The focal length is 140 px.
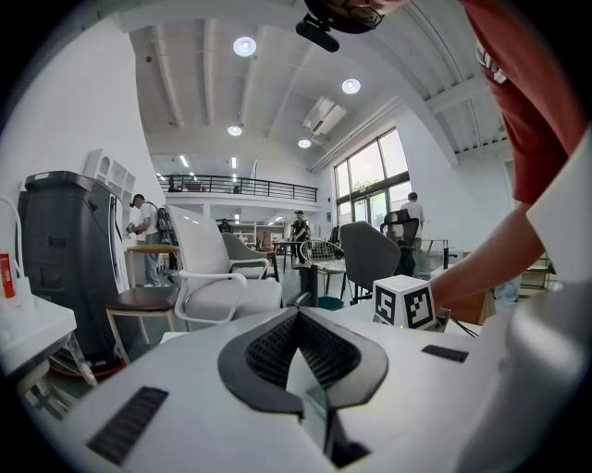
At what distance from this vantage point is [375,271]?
727 millimetres

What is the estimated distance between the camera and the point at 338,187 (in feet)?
19.930

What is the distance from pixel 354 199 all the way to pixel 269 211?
12.507 feet

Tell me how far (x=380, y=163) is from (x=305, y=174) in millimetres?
3651

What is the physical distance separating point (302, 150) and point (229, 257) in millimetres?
7214

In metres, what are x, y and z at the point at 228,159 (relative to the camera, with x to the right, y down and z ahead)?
(-3.061, -3.620, 5.451)

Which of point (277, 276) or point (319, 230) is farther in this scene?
point (319, 230)

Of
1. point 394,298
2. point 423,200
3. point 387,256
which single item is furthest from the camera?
point 423,200

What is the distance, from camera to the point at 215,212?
19.129 feet

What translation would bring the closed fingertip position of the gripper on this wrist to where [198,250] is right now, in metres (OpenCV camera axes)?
(-0.501, 0.003, 0.515)

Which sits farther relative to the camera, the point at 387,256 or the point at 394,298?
the point at 387,256

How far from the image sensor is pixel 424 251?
2722 millimetres

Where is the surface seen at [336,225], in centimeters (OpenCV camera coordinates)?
(176.2, -60.6, 603.1)

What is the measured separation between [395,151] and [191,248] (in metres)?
5.404

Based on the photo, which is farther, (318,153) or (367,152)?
(318,153)

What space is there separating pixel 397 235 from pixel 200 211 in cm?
644.6

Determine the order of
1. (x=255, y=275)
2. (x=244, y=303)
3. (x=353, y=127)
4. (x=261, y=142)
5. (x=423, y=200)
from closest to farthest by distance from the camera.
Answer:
(x=244, y=303) < (x=255, y=275) < (x=423, y=200) < (x=353, y=127) < (x=261, y=142)

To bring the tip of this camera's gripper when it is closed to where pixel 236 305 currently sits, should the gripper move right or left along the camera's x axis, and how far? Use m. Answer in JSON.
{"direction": "left", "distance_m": 0.226}

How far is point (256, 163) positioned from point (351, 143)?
4041mm

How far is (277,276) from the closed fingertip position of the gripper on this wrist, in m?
1.209

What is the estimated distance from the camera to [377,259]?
2.260 ft

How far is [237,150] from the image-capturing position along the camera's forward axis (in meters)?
5.285

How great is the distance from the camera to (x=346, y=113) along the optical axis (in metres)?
3.990

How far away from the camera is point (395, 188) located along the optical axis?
12.056ft

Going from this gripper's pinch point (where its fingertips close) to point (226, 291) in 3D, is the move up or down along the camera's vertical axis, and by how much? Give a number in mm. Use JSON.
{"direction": "down", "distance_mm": 229}

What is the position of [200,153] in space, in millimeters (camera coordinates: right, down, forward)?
(-4094, -3679, 4763)

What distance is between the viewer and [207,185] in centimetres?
512.4
